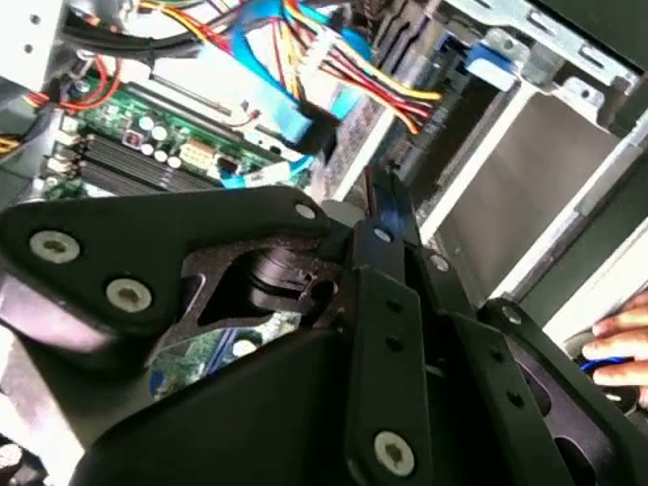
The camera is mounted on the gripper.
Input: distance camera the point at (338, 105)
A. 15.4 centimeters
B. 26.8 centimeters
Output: B.
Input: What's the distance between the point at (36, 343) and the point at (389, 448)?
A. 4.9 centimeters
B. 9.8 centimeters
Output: A.
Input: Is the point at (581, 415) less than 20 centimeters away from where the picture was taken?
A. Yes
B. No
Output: A.
